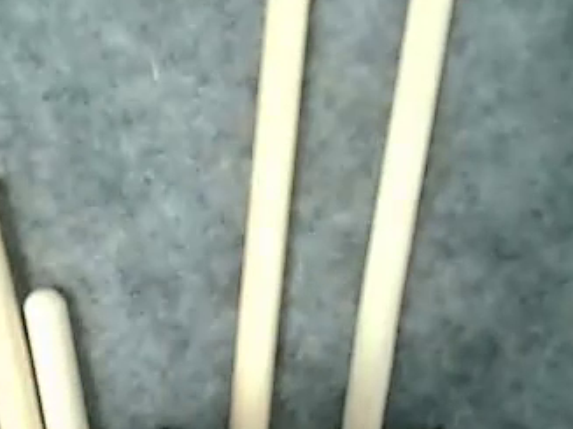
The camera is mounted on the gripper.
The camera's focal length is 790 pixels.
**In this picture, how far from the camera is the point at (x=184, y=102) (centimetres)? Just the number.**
11.0

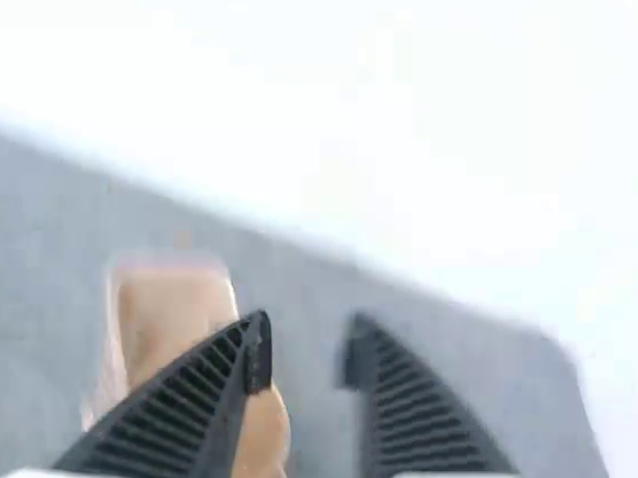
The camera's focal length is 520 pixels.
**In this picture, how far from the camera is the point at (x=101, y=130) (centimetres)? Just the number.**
55.4

